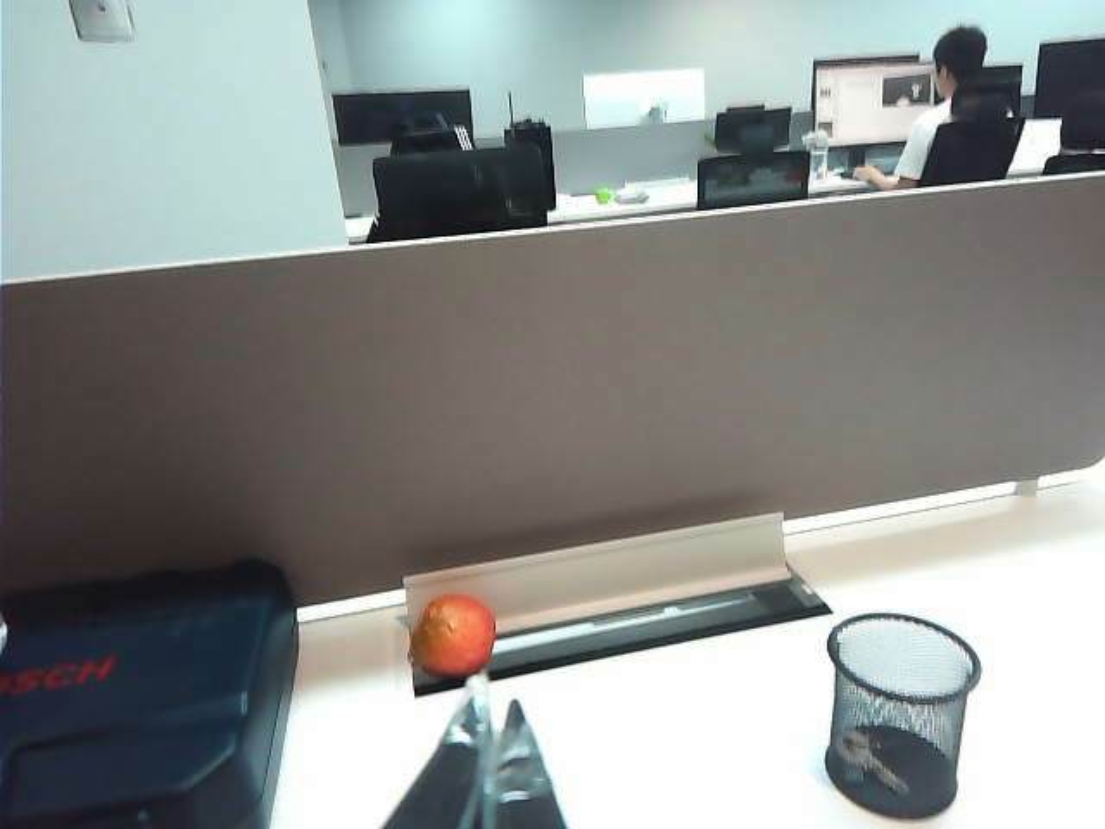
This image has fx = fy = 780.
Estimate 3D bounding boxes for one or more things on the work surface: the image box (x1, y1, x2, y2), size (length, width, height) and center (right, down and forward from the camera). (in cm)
black mesh pen holder: [825, 613, 981, 819]; [8.5, 8.4, 10.5]; [22.5, 19.9, 51.5] cm

